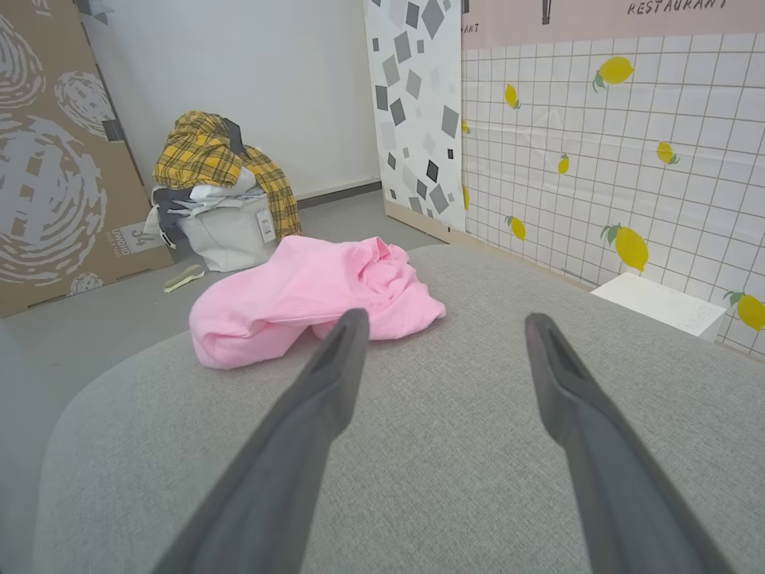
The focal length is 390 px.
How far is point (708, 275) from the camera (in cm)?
77.4
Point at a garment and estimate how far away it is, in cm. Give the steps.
Position in the image: (323, 277)
Opposite edges: (190, 315), (416, 274)
Size in the image = √((416 − 190)² + (315 − 274)²) = 230 px
Actual size ≈ 21.6 cm
Distance from the camera = focal length × actual size / size in the image = 390 × 21.6 / 230 = 36.6 cm
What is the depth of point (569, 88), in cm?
86.9
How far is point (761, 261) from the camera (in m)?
0.691
